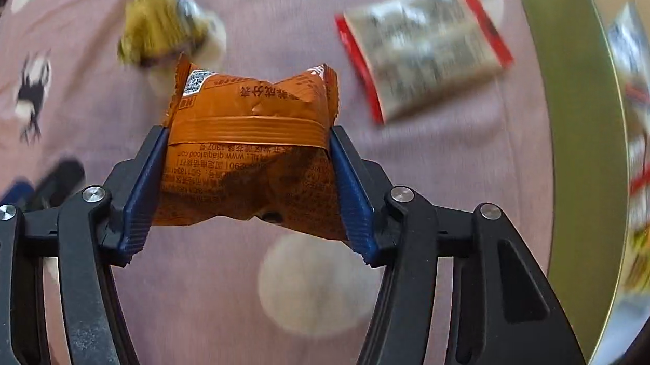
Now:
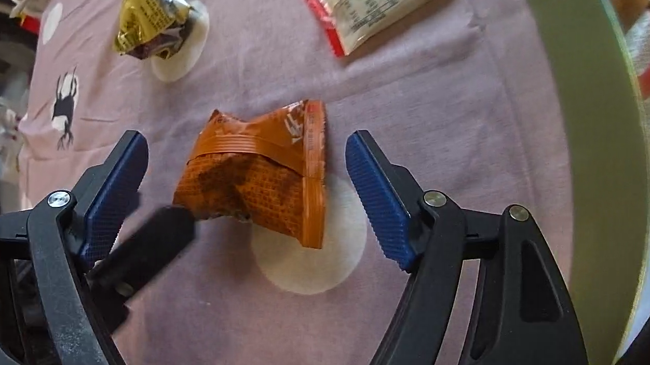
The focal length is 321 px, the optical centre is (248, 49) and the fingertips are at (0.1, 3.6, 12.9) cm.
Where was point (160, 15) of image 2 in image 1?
[176, 28]
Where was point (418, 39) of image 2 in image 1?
[451, 117]
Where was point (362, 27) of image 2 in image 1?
[404, 96]
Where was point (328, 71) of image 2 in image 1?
[361, 130]
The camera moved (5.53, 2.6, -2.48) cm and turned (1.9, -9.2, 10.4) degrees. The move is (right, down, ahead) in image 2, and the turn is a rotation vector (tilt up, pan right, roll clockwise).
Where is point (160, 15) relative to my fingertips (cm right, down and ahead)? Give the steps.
In image 1: (176, 28)
Lens distortion: small
Corrected for the turn = (176, 28) rotated by (-1.9, 9.2, -10.4) degrees = (227, 47)
Disparity in x = 227 − 160 = 67 px
Pixels from centre = 227 − 248 = -21 px
Depth = (focal length × move right − pixels from centre × move ahead) ÷ disparity = (321 × 5.53 − (-21) × (-2.48)) ÷ 67 = (1775.13 − 52.08) ÷ 67 = 1723.05 ÷ 67 = 25.7 cm
Right of the camera ≈ -7.3 cm
Down from the camera ≈ -2.8 cm
Offset = (right, down, depth) − fingertips = (-7.3, -2.8, 25.7) − (0.1, 3.6, 12.9) = (-7.4, -6.4, 12.8) cm
Would the fingertips close on that exact spot? no
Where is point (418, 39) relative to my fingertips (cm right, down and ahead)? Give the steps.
In image 1: (451, 117)
Lens distortion: too large to triangulate
Estimated depth ≈ 16.2 cm
Right of the camera ≈ 9.5 cm
Down from the camera ≈ -0.6 cm
Offset = (right, down, depth) − fingertips = (9.5, -0.6, 16.2) − (0.1, 3.6, 12.9) = (9.4, -4.2, 3.3) cm
Would the fingertips close on that exact spot? no
